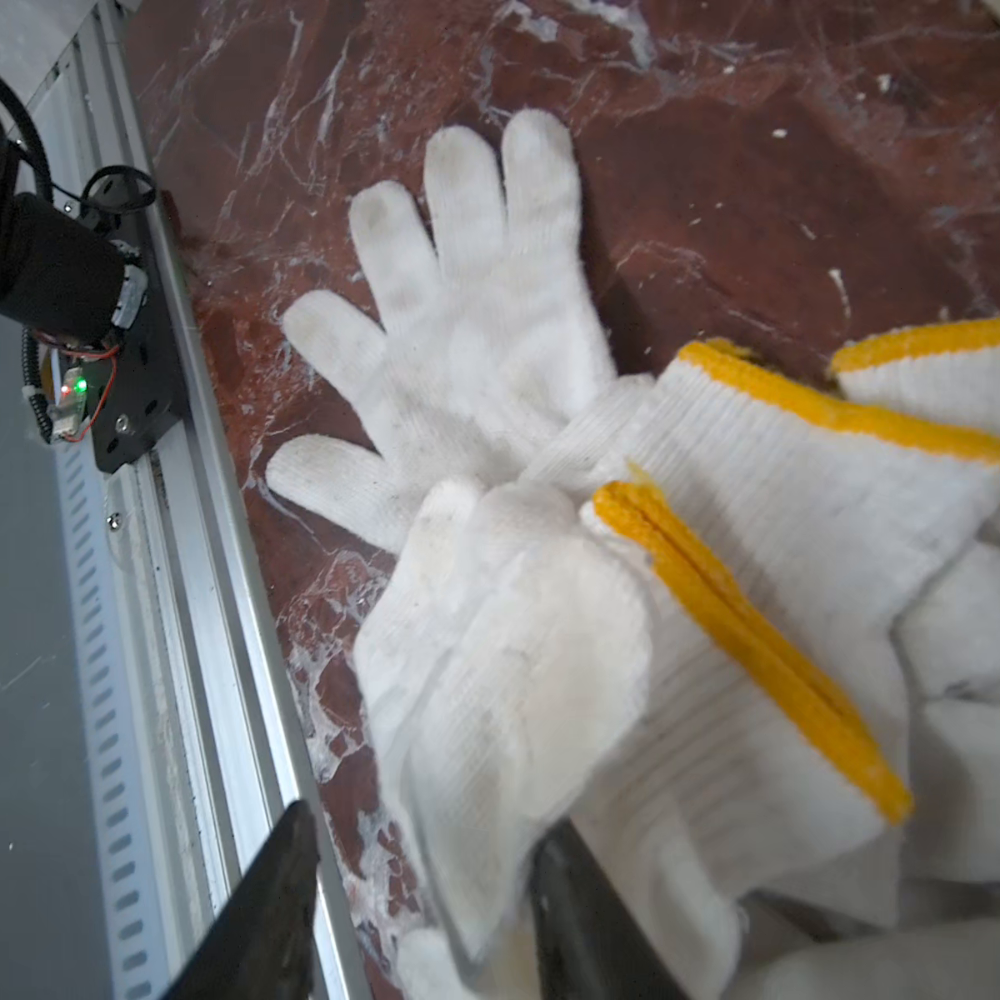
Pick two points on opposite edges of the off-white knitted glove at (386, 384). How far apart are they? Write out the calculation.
True span ≈ 15.7 cm
Edges: (275, 492), (580, 198)
Span in the image = √((580 - 275)² + (492 - 198)²) = 424 px
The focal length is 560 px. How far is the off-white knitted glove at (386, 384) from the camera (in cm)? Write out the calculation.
Distance from the camera = focal length × true span / span in the image = 560 × 15.7 / 424 = 20.7 cm
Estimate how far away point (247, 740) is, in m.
0.234
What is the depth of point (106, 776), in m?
0.272
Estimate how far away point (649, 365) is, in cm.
17.8
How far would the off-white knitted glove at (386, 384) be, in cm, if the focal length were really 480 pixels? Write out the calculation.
Distance from the camera = focal length × true span / span in the image = 480 × 15.7 / 424 = 17.8 cm
